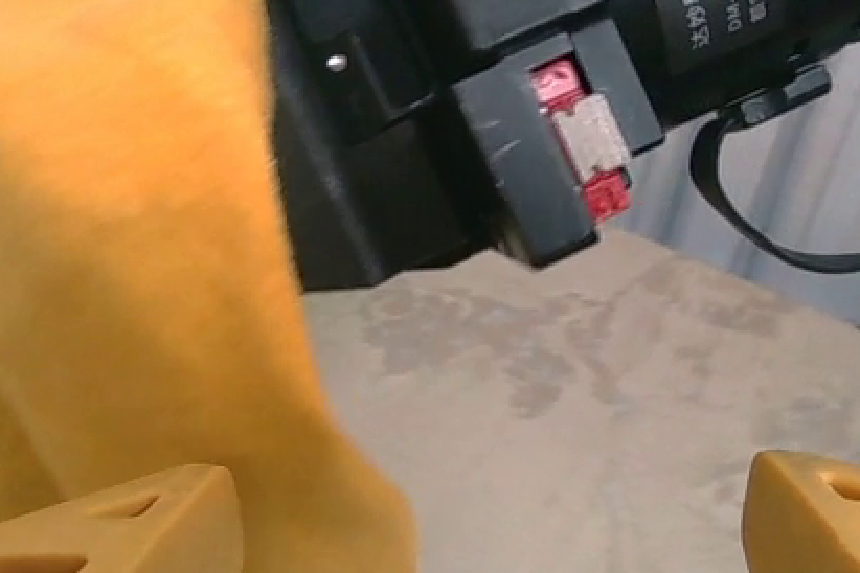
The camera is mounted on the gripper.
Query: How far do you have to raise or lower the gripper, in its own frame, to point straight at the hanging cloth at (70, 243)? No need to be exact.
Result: up by 0.03 metres
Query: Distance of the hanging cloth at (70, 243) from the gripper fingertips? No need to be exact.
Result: 0.05 metres
